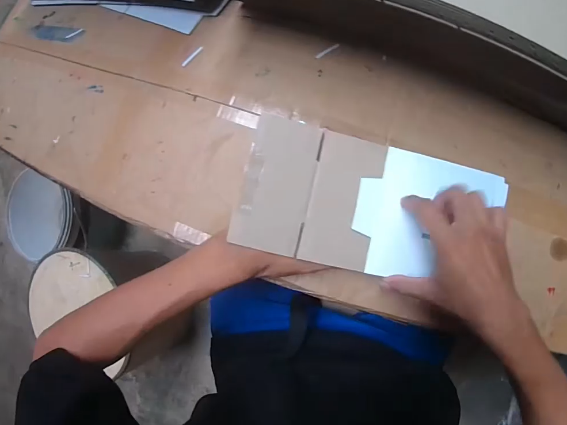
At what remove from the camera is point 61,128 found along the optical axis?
462 mm

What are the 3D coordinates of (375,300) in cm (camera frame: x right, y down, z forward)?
(10.3, 10.3, 38.8)

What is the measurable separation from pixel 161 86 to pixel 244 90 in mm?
123

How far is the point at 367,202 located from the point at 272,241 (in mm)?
108

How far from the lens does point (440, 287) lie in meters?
0.30

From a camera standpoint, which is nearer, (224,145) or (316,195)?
(316,195)

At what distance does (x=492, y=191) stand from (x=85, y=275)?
2.888 ft

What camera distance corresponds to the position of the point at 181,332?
115.8 centimetres

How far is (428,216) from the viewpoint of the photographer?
0.32 meters

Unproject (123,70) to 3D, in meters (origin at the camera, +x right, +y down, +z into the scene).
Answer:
(-0.247, -0.203, 0.464)

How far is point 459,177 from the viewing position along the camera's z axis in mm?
371

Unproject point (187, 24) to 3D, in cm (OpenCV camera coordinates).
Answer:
(-15.1, -27.2, 45.7)

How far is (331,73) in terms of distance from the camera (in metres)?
0.43

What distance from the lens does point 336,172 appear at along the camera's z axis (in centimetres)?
37.2

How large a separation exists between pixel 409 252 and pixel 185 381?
1.09 m

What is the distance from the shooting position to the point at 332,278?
0.39 meters

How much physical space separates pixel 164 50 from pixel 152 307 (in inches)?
13.97

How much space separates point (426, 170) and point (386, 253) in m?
0.10

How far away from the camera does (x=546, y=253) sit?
376 millimetres
